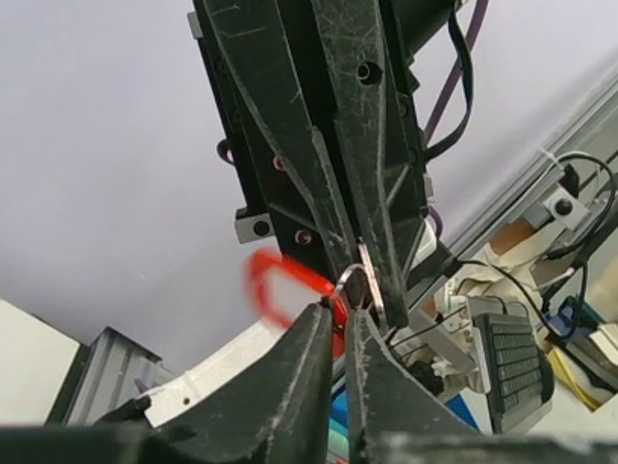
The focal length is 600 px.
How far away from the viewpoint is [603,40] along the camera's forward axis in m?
0.74

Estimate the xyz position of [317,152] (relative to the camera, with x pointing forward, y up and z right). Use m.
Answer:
(0.183, 0.024, 0.003)

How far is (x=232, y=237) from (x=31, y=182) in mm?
257

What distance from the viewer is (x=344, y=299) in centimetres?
16.2

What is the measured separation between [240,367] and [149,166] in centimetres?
33.2

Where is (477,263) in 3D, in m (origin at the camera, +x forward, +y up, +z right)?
(0.807, -0.043, 0.234)

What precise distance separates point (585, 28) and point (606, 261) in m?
2.69

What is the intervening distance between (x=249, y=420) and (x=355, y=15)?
0.15 metres

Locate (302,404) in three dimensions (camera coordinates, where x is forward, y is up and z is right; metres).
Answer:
(0.086, -0.025, -0.001)

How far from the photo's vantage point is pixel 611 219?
0.66 meters

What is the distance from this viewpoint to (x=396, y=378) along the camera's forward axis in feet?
0.31

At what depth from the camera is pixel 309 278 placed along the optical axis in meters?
0.20

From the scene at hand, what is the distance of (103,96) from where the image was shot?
2.412ft

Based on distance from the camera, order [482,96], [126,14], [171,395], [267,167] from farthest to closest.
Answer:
1. [482,96]
2. [126,14]
3. [171,395]
4. [267,167]

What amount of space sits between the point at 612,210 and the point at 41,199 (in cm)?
70.1

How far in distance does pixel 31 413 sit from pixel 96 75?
15.36 inches

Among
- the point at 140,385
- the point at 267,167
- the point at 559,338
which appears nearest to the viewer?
the point at 267,167

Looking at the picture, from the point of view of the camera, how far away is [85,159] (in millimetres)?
764

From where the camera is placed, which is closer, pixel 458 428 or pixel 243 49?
pixel 458 428

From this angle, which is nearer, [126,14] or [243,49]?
[243,49]

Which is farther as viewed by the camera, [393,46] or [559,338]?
[559,338]

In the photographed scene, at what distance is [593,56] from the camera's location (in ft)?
2.46

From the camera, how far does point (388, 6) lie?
21.9 cm
